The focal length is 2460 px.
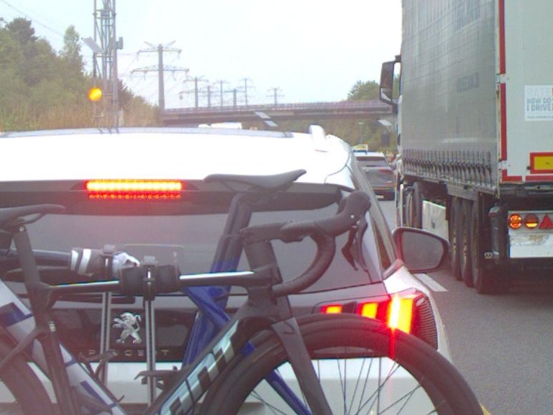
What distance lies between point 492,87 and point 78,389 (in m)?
19.9

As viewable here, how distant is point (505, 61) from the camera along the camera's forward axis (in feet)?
75.8

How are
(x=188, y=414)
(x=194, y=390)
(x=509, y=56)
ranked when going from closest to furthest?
(x=188, y=414) < (x=194, y=390) < (x=509, y=56)

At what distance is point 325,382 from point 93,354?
669 millimetres

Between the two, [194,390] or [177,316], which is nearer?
[177,316]

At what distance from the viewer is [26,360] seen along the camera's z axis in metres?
5.80

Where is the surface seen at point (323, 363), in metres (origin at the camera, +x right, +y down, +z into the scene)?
(0.10, 0.35, 5.56)

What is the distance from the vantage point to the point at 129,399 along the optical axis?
6.18m

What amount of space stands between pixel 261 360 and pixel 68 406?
60cm

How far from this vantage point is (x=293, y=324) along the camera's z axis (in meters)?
5.77

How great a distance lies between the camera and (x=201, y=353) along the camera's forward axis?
5748 mm

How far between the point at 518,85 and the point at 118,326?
655 inches

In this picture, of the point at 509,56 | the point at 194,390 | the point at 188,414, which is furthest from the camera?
the point at 509,56

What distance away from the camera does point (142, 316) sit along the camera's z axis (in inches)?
220

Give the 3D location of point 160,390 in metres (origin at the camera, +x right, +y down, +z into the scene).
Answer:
(-0.29, 0.45, 6.14)

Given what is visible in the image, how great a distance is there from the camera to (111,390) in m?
6.09

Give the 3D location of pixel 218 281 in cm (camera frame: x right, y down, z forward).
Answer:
(-13, 17, 572)

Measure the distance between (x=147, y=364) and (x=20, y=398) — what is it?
326 mm

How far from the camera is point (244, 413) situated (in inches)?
217

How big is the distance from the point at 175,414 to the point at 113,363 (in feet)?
1.17

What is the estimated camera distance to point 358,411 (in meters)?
6.07

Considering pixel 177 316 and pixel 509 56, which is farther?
pixel 509 56
